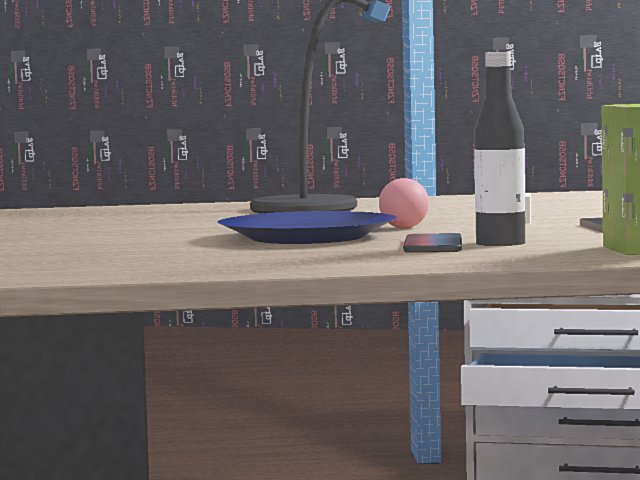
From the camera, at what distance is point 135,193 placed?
228.56 inches

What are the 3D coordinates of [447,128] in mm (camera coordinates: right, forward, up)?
(398, 5531, 348)

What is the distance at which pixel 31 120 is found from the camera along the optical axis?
5.867 metres

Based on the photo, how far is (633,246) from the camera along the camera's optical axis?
1996 millimetres

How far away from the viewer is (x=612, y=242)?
6.725 ft

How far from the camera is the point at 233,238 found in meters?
2.291

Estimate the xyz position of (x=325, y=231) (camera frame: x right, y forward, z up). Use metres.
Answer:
(0.007, 2.170, 0.010)

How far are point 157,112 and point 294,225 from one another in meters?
3.466

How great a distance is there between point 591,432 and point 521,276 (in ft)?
5.519

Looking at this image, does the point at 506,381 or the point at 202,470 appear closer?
the point at 506,381

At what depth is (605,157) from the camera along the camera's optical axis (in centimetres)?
206.6

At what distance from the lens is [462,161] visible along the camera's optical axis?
5.530m

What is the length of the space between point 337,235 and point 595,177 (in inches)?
131.95

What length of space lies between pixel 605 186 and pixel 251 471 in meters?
1.843

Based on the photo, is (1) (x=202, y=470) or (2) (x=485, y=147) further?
(1) (x=202, y=470)

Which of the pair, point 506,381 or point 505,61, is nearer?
point 505,61

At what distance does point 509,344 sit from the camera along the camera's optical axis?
3.463 meters

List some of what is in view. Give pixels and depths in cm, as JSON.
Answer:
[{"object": "plate", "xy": [307, 222], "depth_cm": 235.7}, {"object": "bottle", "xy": [499, 160], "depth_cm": 211.0}]
